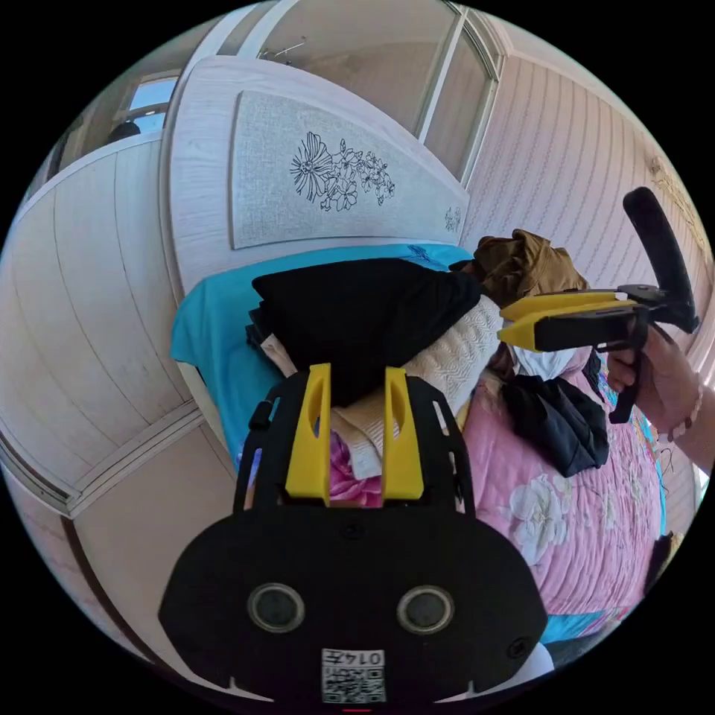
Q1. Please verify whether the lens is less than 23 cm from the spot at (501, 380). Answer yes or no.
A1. No

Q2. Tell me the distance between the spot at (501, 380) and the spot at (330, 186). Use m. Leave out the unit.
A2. 0.652

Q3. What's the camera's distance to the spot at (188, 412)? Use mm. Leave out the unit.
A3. 791

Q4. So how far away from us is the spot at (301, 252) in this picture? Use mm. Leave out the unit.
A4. 518

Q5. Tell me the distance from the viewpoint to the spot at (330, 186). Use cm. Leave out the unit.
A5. 45.4

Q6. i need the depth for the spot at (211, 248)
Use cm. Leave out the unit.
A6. 33.0

